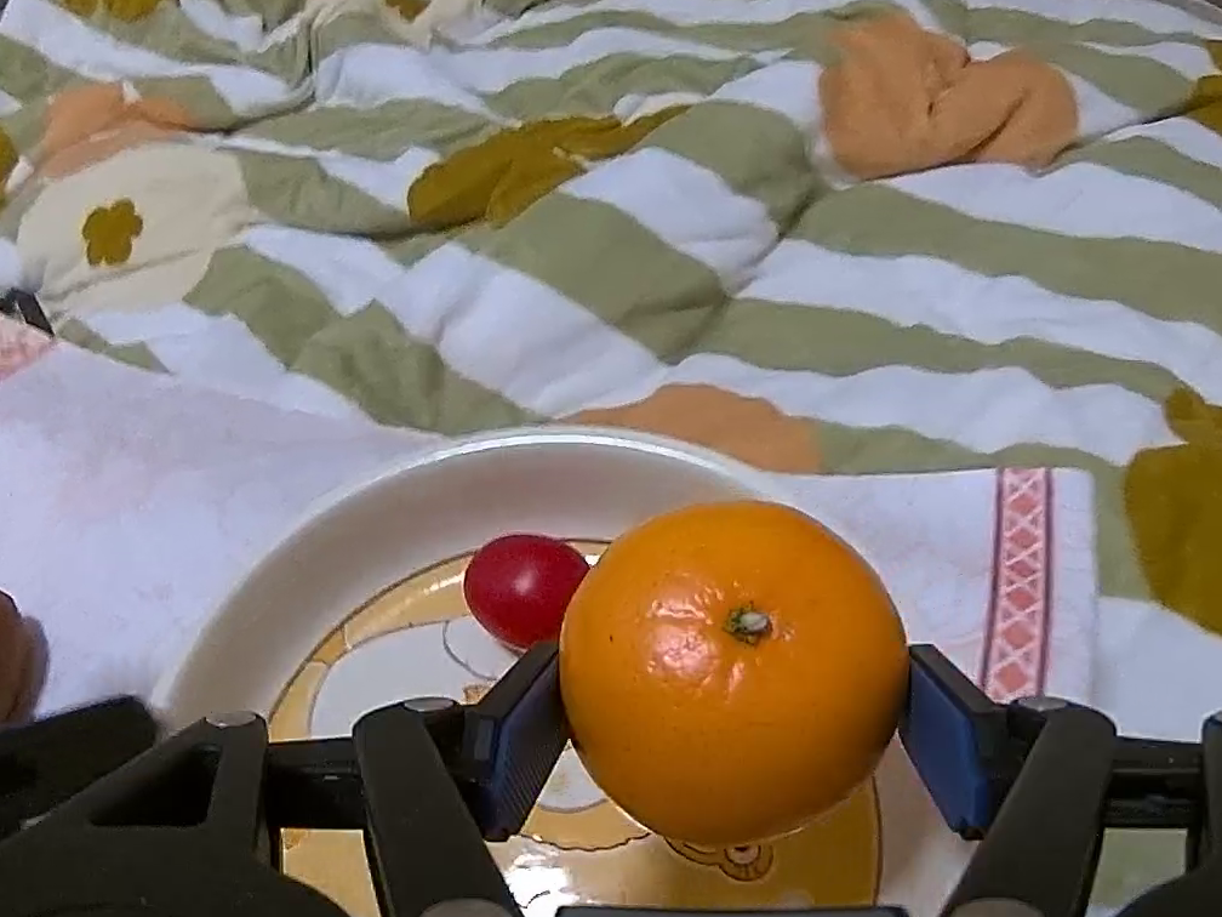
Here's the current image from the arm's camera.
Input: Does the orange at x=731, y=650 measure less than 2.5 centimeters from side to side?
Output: No
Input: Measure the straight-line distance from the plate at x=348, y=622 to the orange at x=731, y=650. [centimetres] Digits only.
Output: 15.7
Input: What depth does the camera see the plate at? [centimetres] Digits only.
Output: 23.2
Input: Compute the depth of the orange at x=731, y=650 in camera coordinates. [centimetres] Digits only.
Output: 11.6
